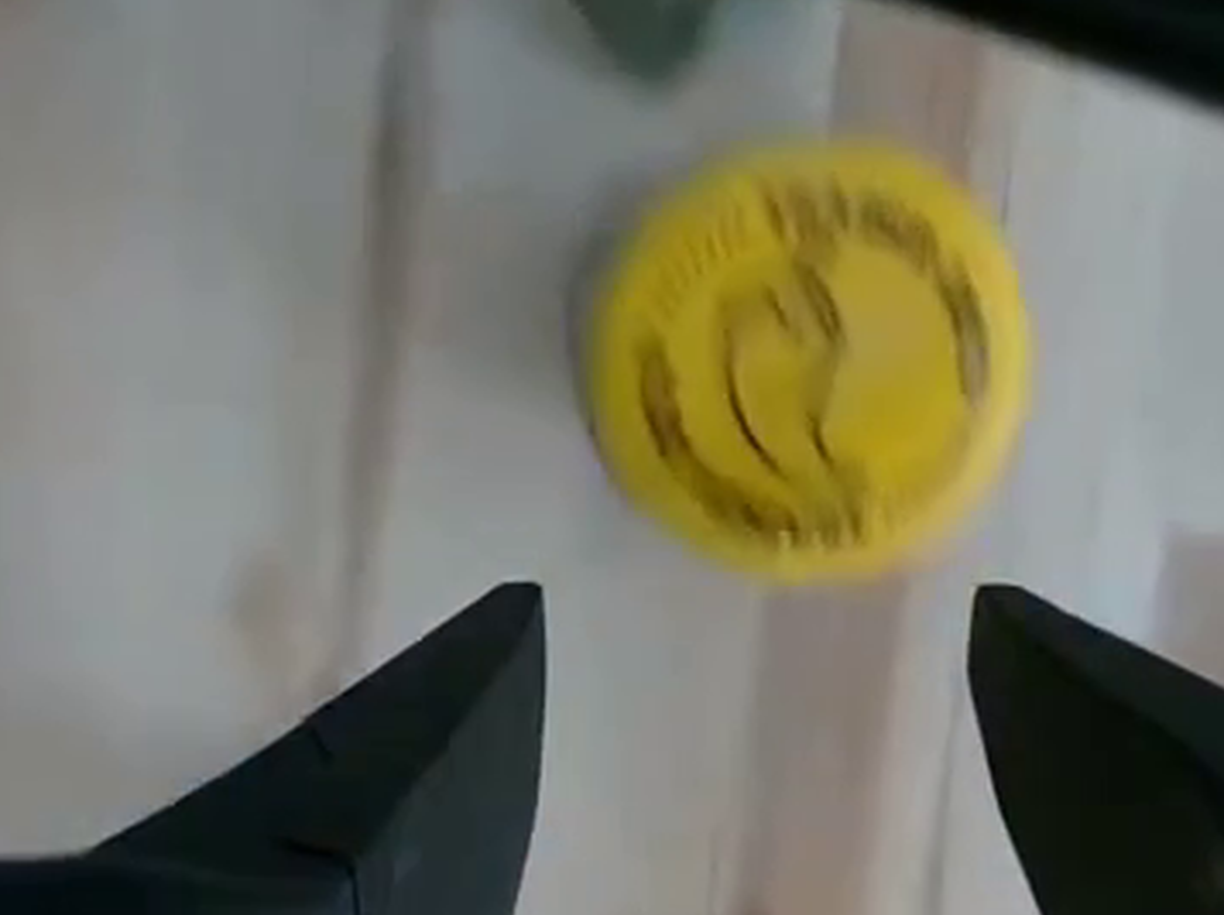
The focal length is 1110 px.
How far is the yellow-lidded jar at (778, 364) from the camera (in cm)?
12.0
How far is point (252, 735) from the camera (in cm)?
22.7
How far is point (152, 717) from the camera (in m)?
0.224
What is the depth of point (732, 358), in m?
0.117
